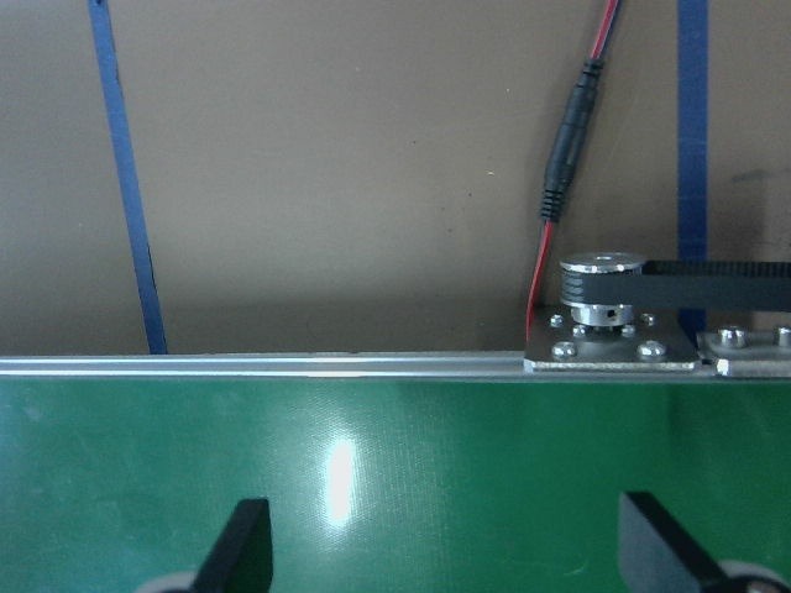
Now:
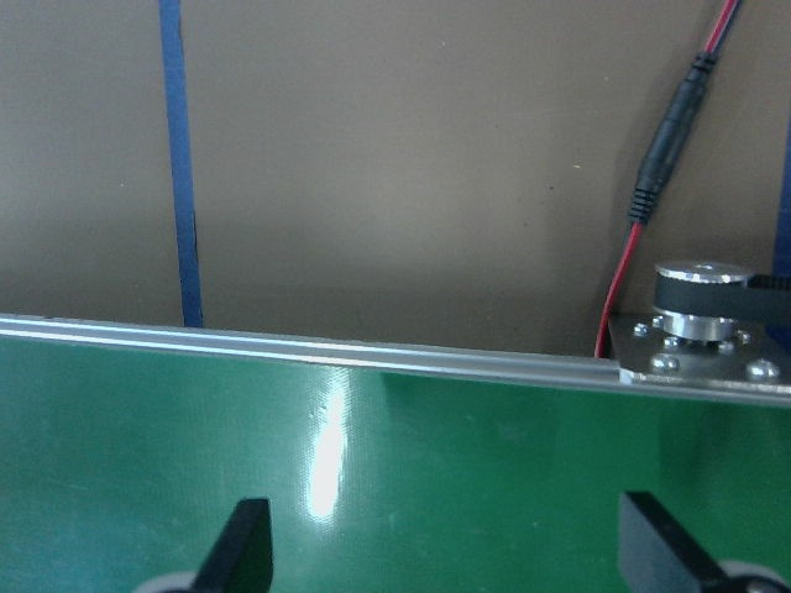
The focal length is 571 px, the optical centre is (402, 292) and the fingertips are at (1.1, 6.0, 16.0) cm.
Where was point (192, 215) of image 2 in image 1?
[146, 247]
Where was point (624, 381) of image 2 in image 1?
[527, 370]
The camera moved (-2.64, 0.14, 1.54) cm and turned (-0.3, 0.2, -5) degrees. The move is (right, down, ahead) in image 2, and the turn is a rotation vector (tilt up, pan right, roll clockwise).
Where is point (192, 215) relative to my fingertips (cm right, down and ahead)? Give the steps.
Match in image 1: (146, 247)
Lens distortion: small
Without the rotation = (146, 247) rotated by (0.3, -0.2, 5) degrees = (149, 222)
Disparity in x = 149 - 192 = -43 px
Pixels from centre = 149 - 402 = -253 px
Depth = (focal length · move right - pixels from centre · move ahead) / disparity = (571 · (-2.64) - (-253) · 1.54) / (-43) = (-1507.44 - (-389.62)) / (-43) = -1117.82 / (-43) = 26.0 cm
Right of the camera = (x - centre x) · depth / focal length = (192 - 402) · 26.0 / 571 = -9.6 cm
Down from the camera = (y - centre y) · depth / focal length = (215 - 292) · 26.0 / 571 = -3.5 cm
From the fingertips = (right, down, depth) - fingertips = (-9.6, -3.5, 26.0) - (1.1, 6.0, 16.0) = (-10.7, -9.5, 10.0) cm
Would closing now pinch that exact spot? no
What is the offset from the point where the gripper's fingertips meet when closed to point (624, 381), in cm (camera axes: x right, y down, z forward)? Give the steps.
Match in image 1: (527, 370)
Lens distortion: small
Without the rotation = (527, 370) rotated by (0.3, -0.2, 5) degrees = (518, 377)
Disparity in x = 518 - 624 = -106 px
Pixels from centre = 518 - 402 = 116 px
Depth = (focal length · move right - pixels from centre · move ahead) / disparity = (571 · (-2.64) - 116 · 1.54) / (-106) = (-1507.44 - 178.64) / (-106) = -1686.08 / (-106) = 15.9 cm
Right of the camera = (x - centre x) · depth / focal length = (624 - 402) · 15.9 / 571 = 6.2 cm
Down from the camera = (y - centre y) · depth / focal length = (381 - 292) · 15.9 / 571 = 2.5 cm
From the fingertips = (right, down, depth) - fingertips = (6.2, 2.5, 15.9) - (1.1, 6.0, 16.0) = (5.1, -3.5, -0.1) cm
Would closing now pinch that exact spot? no
